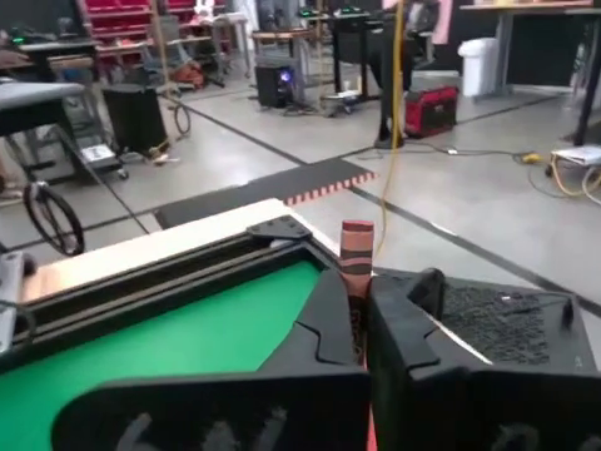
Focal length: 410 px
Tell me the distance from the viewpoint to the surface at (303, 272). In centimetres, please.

Roughly 43.2 cm.

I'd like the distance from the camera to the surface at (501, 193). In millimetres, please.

I'd say 2397 mm.

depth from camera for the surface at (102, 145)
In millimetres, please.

Roughly 3222 mm.

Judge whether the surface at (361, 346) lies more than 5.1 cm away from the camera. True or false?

true

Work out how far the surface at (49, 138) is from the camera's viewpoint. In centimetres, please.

About 321.3 cm.

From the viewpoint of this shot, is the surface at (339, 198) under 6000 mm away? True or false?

true

